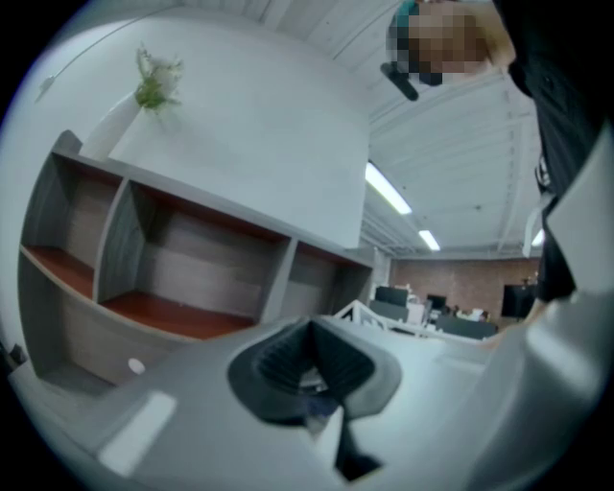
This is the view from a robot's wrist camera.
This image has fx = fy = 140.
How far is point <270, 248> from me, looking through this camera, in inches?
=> Around 13.9 inches.
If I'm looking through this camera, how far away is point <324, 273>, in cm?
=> Around 44.5 centimeters.
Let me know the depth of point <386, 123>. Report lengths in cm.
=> Around 111.6 centimeters.
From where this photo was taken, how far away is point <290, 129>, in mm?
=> Around 408 millimeters.
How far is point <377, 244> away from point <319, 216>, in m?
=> Around 4.201 meters.
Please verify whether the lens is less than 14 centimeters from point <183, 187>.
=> No.
